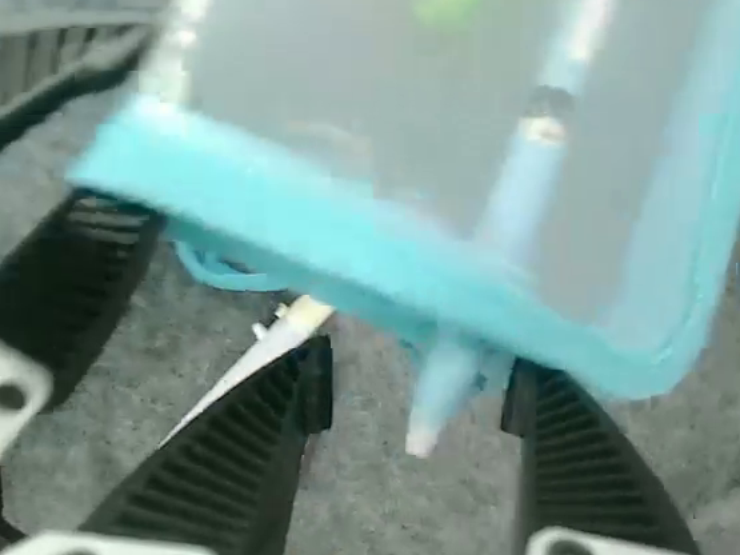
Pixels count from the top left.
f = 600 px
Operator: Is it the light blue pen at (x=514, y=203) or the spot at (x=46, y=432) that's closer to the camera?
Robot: the light blue pen at (x=514, y=203)
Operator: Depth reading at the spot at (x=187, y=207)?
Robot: 0.107 meters
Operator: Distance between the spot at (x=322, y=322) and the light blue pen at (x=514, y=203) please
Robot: 0.113 meters
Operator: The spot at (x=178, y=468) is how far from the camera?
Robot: 0.090 meters
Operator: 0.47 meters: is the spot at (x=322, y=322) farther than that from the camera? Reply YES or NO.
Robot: NO
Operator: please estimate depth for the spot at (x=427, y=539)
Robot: 0.250 meters
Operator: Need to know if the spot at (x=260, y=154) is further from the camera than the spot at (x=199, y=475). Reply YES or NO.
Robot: YES
